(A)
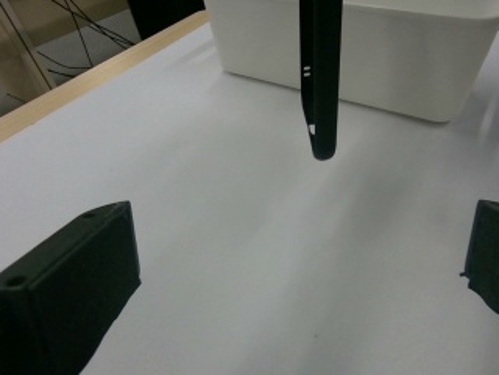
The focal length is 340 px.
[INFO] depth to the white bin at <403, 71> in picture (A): 0.28 m.
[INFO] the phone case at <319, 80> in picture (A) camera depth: 0.15 m.
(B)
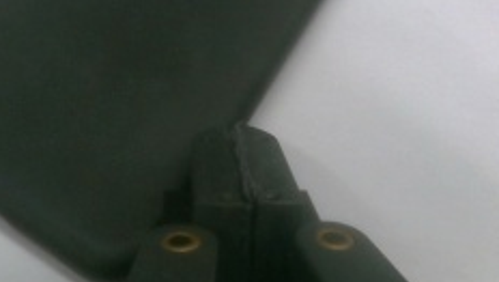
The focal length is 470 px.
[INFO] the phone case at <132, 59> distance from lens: 0.11 m.
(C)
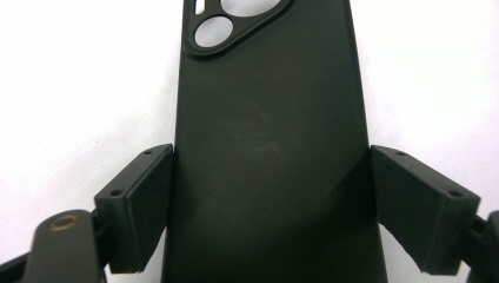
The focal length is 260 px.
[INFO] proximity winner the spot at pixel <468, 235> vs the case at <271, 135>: The spot at pixel <468, 235>.
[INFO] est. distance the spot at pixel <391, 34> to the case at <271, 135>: 0.11 m.
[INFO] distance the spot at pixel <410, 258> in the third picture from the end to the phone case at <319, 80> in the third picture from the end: 0.13 m.
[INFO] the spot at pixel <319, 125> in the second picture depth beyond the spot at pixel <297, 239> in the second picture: 0.06 m.
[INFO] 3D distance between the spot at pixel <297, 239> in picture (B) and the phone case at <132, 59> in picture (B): 0.06 m.
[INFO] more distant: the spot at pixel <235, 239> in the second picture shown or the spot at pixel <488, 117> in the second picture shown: The spot at pixel <488, 117> in the second picture shown.
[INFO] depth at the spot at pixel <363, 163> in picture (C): 0.09 m.
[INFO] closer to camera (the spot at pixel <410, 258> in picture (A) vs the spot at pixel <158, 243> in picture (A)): The spot at pixel <410, 258> in picture (A).
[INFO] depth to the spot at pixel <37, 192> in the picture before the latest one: 0.09 m.
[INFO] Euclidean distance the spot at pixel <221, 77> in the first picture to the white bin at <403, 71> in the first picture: 0.21 m.
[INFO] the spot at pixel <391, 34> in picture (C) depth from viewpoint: 0.15 m.
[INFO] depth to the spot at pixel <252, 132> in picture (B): 0.10 m.
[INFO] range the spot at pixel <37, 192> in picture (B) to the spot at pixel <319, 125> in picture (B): 0.07 m.
